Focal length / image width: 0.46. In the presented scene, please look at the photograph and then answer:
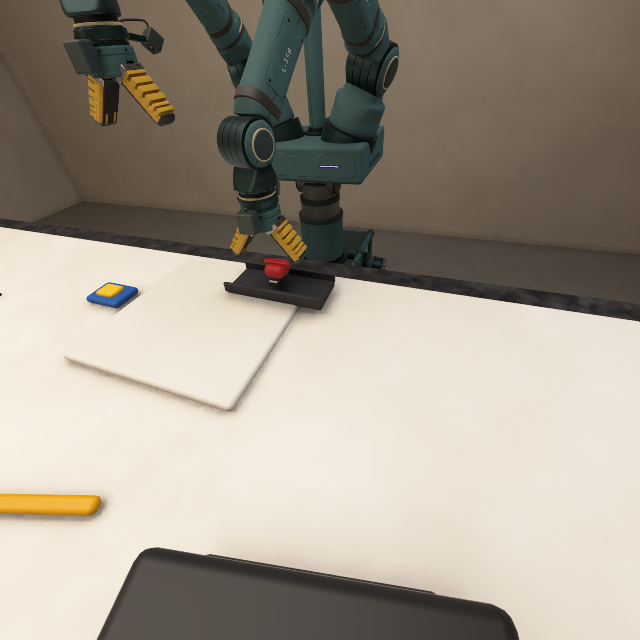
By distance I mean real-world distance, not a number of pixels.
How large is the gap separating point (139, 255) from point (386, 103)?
6.148 feet

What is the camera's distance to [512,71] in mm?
1702

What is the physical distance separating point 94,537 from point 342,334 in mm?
435

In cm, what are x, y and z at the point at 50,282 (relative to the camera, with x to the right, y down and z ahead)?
(-68.1, -9.5, 79.4)

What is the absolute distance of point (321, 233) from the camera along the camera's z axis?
1.134 m

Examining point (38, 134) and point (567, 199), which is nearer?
point (567, 199)

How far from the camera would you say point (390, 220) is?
8.079 ft

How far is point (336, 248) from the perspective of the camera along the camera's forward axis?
3.919 feet

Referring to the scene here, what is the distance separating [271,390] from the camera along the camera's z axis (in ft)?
1.635

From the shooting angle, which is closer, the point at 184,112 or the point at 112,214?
the point at 184,112

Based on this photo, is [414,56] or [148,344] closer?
[148,344]

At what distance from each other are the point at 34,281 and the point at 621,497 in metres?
1.199

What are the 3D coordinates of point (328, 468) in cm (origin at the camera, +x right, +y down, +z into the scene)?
(1.1, 18.9, 40.1)

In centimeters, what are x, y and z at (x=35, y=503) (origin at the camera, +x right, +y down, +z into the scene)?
(-34.0, 22.0, 37.6)

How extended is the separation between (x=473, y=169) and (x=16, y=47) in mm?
3818

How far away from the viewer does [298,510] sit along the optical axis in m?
0.367

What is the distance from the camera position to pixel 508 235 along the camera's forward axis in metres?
2.234

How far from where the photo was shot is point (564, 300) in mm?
677

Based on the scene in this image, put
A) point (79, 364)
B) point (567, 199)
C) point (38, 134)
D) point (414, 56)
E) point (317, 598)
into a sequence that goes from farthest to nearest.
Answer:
point (38, 134) > point (567, 199) > point (414, 56) > point (79, 364) > point (317, 598)

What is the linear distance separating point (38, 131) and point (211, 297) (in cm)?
389.4

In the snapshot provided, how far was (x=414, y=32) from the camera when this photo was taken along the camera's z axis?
1.738 m

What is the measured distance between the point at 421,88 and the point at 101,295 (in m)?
2.090

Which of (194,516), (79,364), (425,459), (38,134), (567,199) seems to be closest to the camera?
(194,516)
